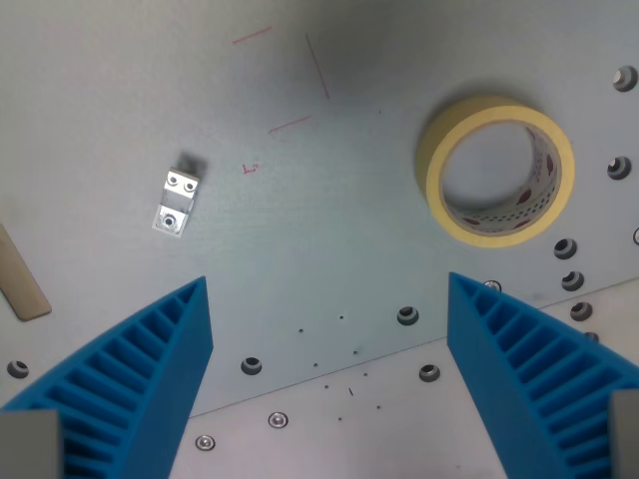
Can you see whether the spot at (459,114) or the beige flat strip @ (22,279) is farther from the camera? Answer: The beige flat strip @ (22,279) lies farther out.
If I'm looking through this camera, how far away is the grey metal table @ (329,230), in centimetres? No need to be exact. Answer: 47 cm, roughly.
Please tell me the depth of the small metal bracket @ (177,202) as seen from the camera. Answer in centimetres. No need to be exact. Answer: I'd estimate 44 cm.
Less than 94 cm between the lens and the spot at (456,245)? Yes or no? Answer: yes
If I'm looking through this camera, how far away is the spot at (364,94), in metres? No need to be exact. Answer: It's about 0.43 m away.
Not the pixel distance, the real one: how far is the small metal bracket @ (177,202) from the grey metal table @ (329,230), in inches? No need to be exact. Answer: Straight line: 5 in.
